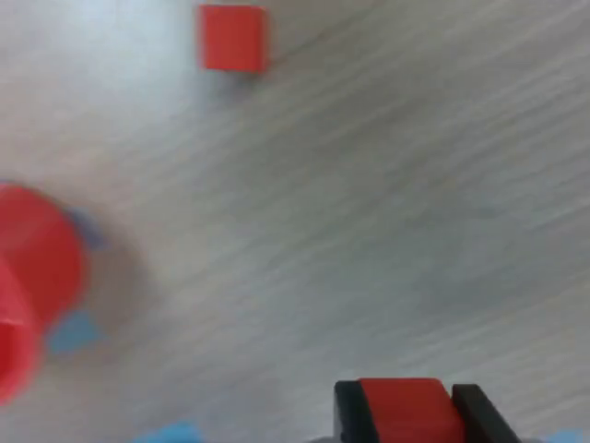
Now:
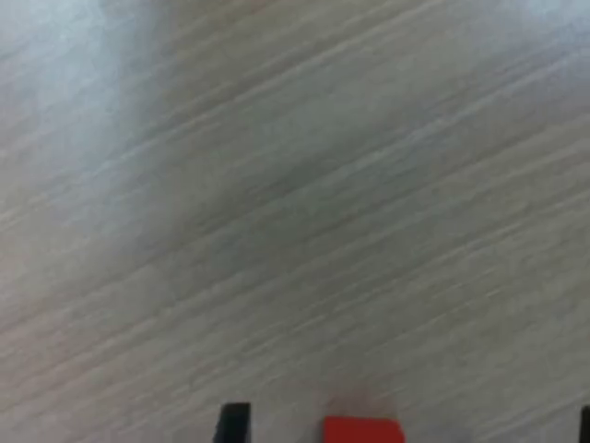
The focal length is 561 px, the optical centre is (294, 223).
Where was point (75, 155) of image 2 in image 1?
out of view
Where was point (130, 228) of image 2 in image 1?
out of view
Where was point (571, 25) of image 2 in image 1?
out of view
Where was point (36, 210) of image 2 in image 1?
out of view
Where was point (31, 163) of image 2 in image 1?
out of view
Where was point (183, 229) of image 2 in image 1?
out of view
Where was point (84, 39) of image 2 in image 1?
out of view
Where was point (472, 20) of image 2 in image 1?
out of view
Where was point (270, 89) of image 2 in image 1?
out of view
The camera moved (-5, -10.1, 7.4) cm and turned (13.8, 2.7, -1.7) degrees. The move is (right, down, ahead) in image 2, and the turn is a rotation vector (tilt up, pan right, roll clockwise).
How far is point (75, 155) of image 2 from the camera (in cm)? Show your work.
In image 1: out of view, so can't triangulate
Estimated depth ≈ 19.1 cm
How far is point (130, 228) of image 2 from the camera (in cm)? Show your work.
In image 1: out of view, so can't triangulate
Estimated depth ≈ 19.2 cm
